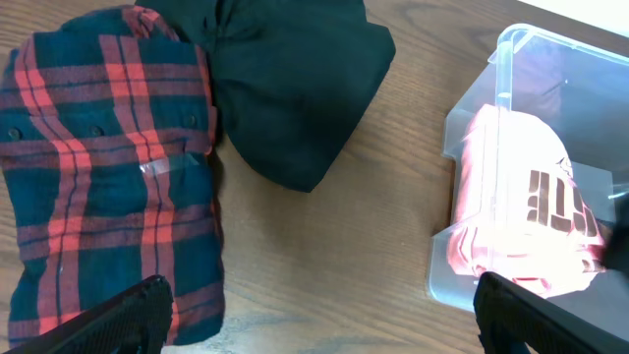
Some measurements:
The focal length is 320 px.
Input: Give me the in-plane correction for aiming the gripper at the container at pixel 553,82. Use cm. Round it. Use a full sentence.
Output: For the TCP to aim directly at the container at pixel 553,82, the required in-plane correction is 25 cm to the right and 2 cm up.
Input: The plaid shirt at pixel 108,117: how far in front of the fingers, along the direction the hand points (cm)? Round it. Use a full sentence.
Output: Moving straight along its axis, the tool tip reaches the level of the plaid shirt at pixel 108,117 after 19 cm.
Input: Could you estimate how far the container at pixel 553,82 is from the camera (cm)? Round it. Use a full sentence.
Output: The container at pixel 553,82 has a depth from the camera of 33 cm.
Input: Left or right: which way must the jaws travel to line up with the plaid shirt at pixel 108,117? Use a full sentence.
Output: To grasp the plaid shirt at pixel 108,117, the jaws have to slide left.
